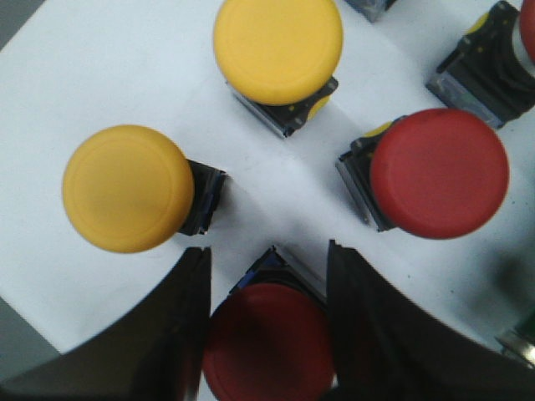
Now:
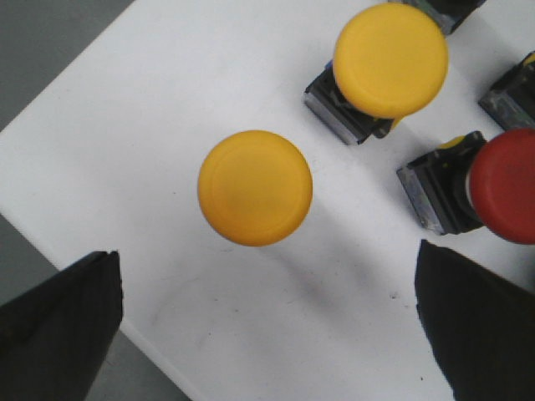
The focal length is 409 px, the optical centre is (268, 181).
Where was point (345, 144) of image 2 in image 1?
[280, 138]
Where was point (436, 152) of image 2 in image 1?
[359, 141]
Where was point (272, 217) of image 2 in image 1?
[144, 221]
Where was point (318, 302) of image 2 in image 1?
hidden
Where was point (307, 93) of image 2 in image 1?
[227, 83]
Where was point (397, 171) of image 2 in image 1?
[336, 165]
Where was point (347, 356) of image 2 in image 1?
hidden
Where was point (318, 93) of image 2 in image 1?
hidden
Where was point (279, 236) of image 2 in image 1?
[153, 243]
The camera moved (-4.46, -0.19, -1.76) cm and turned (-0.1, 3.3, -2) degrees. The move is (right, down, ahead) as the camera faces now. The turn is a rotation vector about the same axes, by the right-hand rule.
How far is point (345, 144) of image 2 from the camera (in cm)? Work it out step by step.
Same point in image 1: (280, 138)
Lens distortion: small
With the camera's turn undone = (280, 138) rotated by (0.1, -3.3, 2) degrees = (258, 137)
Parallax in x = 258 - 345 = -87 px
Pixels from centre = 258 - 268 = -10 px
Depth = (focal length * move right - pixels from centre * move ahead) / parallax = (409 * (-4.46) - (-10) * (-1.76)) / (-87) = (-1824.14 - 17.6) / (-87) = -1841.74 / (-87) = 21.2 cm
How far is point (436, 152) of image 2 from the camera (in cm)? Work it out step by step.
Same point in image 1: (359, 141)
Lens distortion: small
With the camera's turn undone = (359, 141) rotated by (0.1, -3.3, 2) degrees = (336, 143)
Parallax in x = 336 - 436 = -100 px
Pixels from centre = 336 - 268 = 68 px
Depth = (focal length * move right - pixels from centre * move ahead) / parallax = (409 * (-4.46) - 68 * (-1.76)) / (-100) = (-1824.14 - (-119.68)) / (-100) = -1704.46 / (-100) = 17.0 cm
